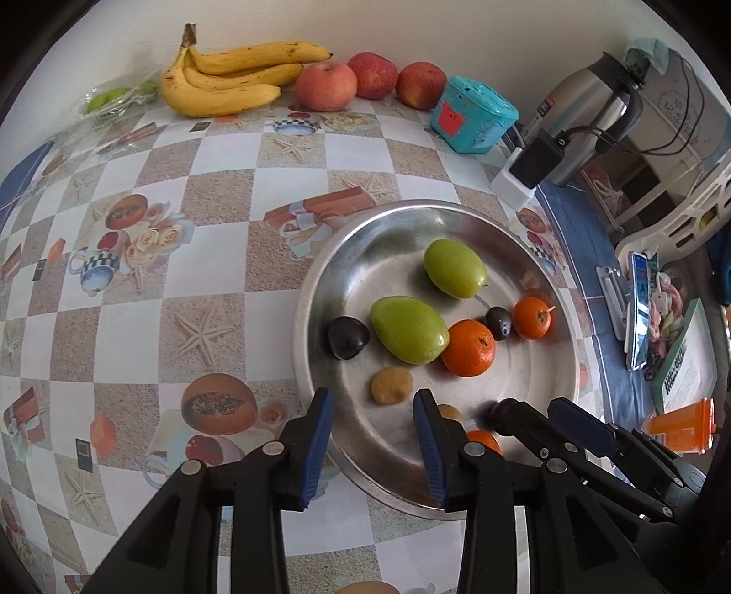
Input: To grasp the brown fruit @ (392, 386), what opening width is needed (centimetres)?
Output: 2.8 cm
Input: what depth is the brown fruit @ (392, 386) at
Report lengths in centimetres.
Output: 16.7 cm
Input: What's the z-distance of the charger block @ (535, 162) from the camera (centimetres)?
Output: 23.5 cm
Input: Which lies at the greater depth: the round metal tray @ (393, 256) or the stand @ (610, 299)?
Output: the stand
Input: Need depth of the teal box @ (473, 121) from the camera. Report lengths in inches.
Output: 9.7 in
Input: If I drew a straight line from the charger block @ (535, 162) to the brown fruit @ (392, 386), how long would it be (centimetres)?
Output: 28.2 cm
